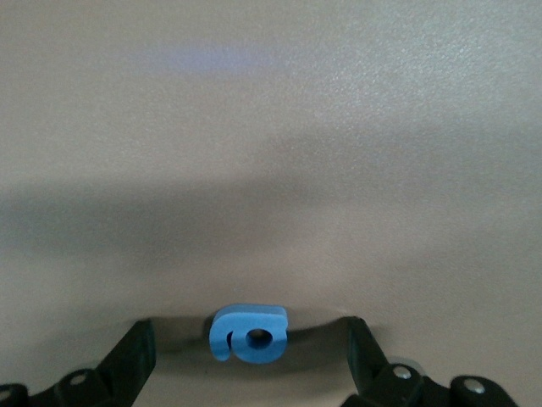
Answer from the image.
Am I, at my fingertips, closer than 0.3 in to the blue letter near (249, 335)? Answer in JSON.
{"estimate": false}

